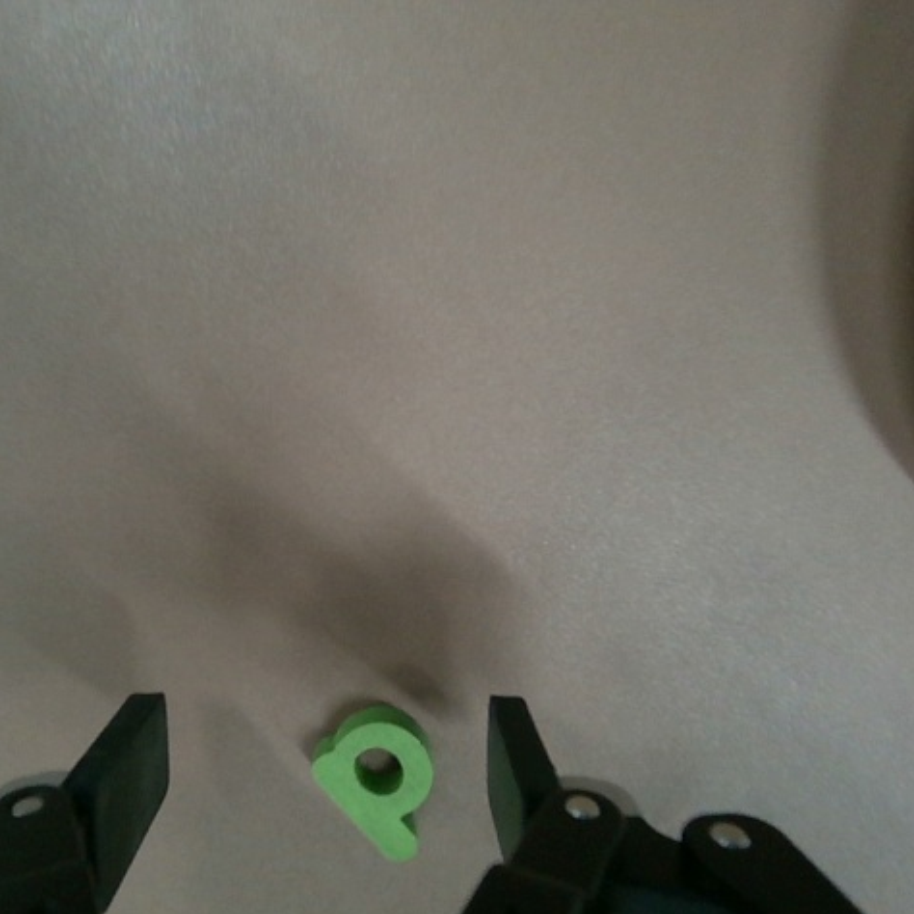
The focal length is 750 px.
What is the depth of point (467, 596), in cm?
16.4
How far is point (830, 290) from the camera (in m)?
0.153
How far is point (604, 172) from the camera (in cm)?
15.1
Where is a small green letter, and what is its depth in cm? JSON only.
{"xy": [380, 799], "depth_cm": 16.3}
